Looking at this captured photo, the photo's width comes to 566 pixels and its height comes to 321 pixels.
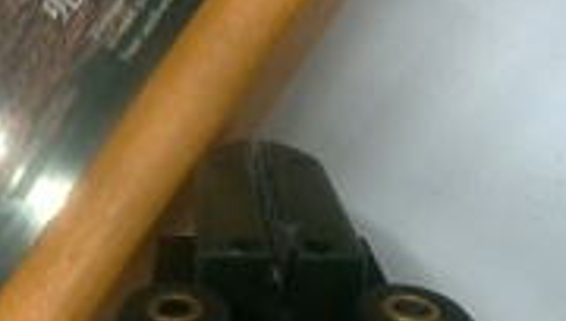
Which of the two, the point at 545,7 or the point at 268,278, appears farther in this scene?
the point at 545,7

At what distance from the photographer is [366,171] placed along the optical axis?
0.14m

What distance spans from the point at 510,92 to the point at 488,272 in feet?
0.14

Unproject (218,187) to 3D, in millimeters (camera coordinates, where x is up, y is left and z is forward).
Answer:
(-3, 9, 89)

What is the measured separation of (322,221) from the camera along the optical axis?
0.280ft

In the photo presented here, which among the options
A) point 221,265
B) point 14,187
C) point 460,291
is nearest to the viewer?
point 221,265

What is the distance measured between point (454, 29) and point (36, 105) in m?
0.10

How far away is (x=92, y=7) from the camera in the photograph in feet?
0.36

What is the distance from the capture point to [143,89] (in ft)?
0.34

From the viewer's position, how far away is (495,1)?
16.4 cm

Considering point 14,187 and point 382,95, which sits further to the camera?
point 382,95

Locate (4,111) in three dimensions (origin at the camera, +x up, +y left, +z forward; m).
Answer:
(0.008, 0.045, 0.107)

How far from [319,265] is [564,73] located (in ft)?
0.33

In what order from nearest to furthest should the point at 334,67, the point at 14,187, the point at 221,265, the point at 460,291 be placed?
the point at 221,265 → the point at 14,187 → the point at 460,291 → the point at 334,67

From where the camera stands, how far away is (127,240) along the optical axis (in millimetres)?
82

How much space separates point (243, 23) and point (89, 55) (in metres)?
0.03

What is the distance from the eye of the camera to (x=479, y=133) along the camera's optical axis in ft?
0.48

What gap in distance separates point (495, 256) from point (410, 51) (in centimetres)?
4.9

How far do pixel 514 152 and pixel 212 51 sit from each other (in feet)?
0.24

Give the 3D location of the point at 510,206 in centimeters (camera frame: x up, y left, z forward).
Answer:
(-0.9, -4.3, 14.0)

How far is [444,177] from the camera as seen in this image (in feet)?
0.47

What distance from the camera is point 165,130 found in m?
0.10
